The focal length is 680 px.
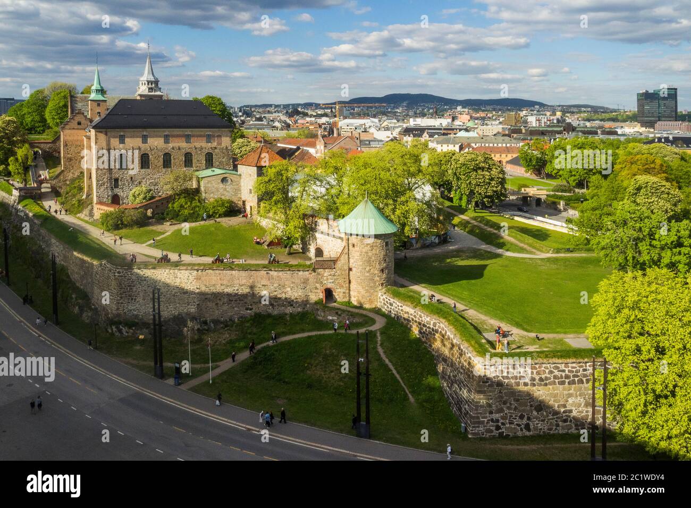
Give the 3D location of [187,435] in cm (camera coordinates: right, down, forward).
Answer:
(-848, 977, 3638)

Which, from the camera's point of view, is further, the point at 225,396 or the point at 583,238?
the point at 583,238

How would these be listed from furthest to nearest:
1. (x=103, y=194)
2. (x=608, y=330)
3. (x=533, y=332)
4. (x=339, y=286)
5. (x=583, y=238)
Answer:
1. (x=103, y=194)
2. (x=583, y=238)
3. (x=339, y=286)
4. (x=533, y=332)
5. (x=608, y=330)

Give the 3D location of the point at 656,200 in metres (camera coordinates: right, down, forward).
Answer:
(29.72, -5.16, 64.69)

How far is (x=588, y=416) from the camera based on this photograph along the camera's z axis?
36.8 metres

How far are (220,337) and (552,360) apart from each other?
24.8 meters

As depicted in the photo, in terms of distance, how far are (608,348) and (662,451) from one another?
5.22m

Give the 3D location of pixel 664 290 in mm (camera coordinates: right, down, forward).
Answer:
(15696, 1817, 33250)

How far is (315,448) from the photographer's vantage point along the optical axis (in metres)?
34.8

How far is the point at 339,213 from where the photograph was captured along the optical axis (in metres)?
55.2

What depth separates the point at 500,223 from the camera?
73.9 metres

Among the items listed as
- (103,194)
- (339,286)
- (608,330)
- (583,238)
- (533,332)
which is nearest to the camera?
(608,330)

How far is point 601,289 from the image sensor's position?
118ft

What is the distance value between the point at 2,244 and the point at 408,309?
2110 inches

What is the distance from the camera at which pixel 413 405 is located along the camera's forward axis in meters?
39.4

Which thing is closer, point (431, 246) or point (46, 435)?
point (46, 435)

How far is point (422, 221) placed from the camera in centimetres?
5638

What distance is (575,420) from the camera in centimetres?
3684

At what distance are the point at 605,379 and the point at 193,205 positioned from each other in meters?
48.7

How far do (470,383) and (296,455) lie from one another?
1023 cm

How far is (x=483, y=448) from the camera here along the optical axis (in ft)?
117

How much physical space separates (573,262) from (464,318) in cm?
2030

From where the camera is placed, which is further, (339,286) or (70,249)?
(70,249)
